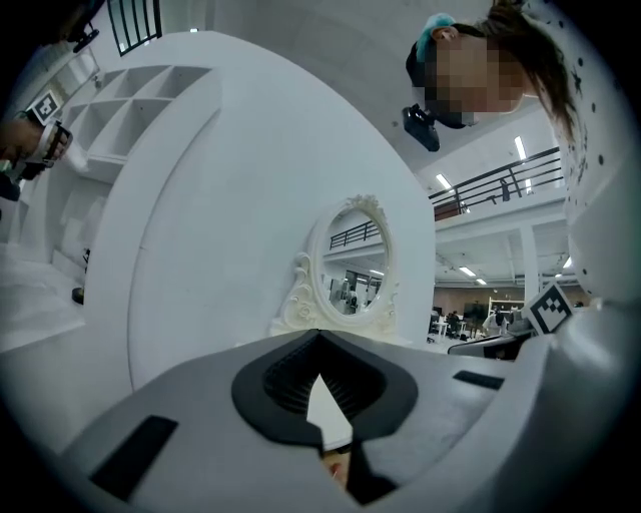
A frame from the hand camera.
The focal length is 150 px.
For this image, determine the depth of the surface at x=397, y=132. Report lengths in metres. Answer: 3.192 m.
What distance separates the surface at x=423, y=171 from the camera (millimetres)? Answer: 3644 mm.
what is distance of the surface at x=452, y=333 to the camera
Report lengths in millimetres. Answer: 4454 mm.
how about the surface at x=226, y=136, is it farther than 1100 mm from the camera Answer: No.
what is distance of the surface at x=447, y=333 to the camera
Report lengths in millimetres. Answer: 4585 mm.
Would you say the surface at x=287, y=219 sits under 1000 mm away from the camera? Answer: Yes.
